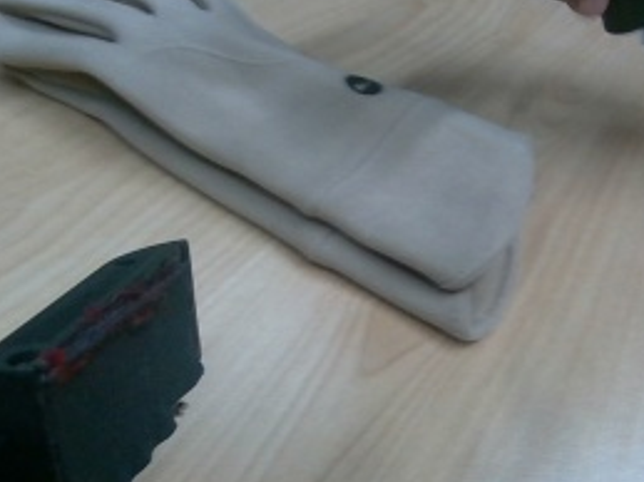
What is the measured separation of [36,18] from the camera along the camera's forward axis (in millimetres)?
241

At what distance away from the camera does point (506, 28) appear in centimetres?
34.7

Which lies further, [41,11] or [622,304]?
[41,11]

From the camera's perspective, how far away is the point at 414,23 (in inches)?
13.40

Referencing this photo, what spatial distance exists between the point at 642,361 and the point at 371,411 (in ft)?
0.290

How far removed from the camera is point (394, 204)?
0.572ft

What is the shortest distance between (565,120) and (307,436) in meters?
0.212

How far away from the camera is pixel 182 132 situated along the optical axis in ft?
0.654

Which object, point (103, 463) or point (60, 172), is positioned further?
point (60, 172)

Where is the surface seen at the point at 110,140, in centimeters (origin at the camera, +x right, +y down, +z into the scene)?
(-8.4, -4.0, 23.0)

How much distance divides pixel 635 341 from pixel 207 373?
0.434 ft

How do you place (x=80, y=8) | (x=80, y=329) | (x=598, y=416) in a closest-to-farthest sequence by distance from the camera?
(x=80, y=329), (x=598, y=416), (x=80, y=8)

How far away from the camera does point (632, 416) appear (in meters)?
0.144

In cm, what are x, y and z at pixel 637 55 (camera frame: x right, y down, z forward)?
(20.6, -12.2, 33.0)

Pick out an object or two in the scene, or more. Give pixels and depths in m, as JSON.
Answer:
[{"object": "cuff", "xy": [451, 259], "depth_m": 0.161}]

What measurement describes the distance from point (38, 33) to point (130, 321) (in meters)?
0.203

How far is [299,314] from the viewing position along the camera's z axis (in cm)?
16.8

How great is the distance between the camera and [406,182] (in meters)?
0.180
